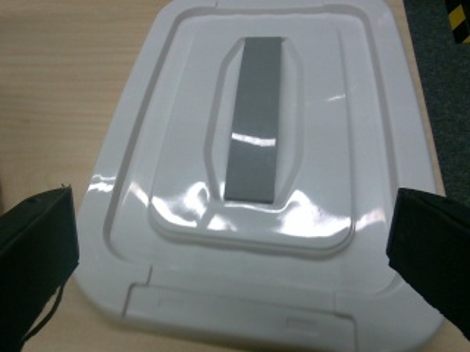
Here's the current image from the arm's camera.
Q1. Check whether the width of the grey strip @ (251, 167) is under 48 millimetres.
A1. Yes

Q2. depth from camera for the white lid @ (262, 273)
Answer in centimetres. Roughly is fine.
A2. 14 centimetres

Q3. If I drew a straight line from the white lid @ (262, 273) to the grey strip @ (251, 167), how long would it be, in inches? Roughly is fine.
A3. 2 inches

